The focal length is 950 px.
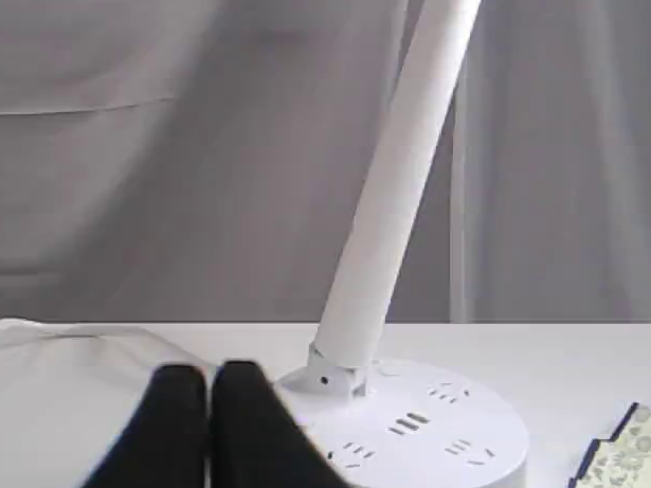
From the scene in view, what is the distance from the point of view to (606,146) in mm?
1578

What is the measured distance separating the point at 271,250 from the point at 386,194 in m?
0.97

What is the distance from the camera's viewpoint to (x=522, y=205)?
62.14 inches

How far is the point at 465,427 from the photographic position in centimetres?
53.7

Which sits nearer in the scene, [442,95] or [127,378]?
[442,95]

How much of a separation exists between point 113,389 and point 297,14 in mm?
888

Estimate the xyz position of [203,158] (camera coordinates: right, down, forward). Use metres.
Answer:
(-0.181, -0.129, 1.417)

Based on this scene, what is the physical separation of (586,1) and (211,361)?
1.07 m

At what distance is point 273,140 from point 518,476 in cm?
96.8

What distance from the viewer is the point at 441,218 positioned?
1.56 m

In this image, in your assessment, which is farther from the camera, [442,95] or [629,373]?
[629,373]

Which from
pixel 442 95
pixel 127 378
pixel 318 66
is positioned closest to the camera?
pixel 442 95

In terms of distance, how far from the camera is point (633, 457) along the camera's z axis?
1.877 feet

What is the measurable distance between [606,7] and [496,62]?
0.18 m

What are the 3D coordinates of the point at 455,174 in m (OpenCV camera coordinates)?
(0.203, -0.111, 1.541)

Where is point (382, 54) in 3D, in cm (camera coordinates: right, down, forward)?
(8.3, -27.7, 140.6)

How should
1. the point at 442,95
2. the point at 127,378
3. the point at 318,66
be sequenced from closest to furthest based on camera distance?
the point at 442,95 < the point at 127,378 < the point at 318,66

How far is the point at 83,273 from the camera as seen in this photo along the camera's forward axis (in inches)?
57.05

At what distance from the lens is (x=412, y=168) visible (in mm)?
491

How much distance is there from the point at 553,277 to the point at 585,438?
1054 mm

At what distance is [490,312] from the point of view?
1618 mm

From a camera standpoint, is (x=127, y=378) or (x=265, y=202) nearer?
(x=127, y=378)

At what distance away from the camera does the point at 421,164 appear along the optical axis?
0.49 meters
